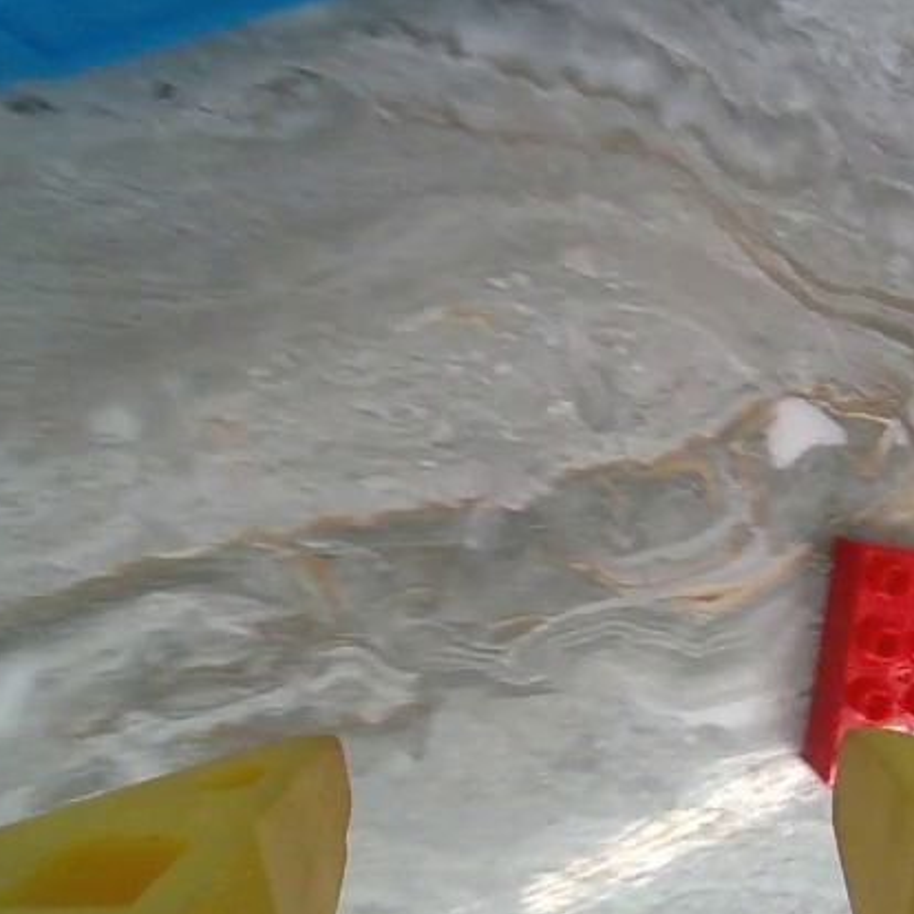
(1) Fingertips: closer than 0.35 m to the red brick?
Solution: yes
